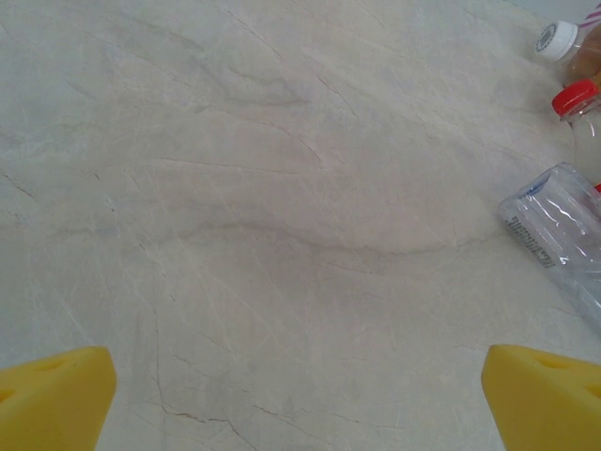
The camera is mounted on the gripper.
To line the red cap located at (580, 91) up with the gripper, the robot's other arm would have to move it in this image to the left.
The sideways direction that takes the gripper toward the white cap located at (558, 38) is right.
